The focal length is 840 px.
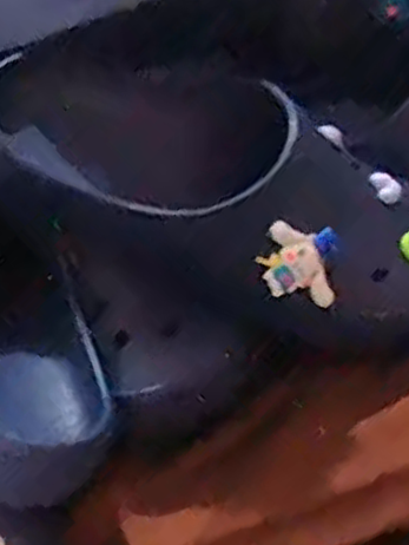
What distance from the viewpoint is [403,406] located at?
47.1 centimetres

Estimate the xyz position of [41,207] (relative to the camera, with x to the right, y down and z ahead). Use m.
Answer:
(-0.087, -0.035, 0.449)

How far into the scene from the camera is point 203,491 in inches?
18.33

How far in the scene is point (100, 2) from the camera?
0.450 metres

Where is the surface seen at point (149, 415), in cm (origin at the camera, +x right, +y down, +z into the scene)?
(-3.1, 8.1, 46.8)

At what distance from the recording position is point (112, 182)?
0.464 meters

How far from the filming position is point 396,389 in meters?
0.472

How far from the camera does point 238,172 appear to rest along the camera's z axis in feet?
1.464

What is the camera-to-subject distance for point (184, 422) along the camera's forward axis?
471 mm

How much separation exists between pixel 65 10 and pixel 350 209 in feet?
0.615

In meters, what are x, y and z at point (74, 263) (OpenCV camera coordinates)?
(-0.071, -0.004, 0.456)

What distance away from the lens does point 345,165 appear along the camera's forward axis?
0.472 m

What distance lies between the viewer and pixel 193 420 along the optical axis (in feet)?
1.545

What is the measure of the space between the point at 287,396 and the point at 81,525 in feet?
0.438

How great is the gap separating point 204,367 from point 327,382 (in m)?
0.070

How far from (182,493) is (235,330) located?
96mm

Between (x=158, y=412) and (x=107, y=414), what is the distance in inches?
2.59

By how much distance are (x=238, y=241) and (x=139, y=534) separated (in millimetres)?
167
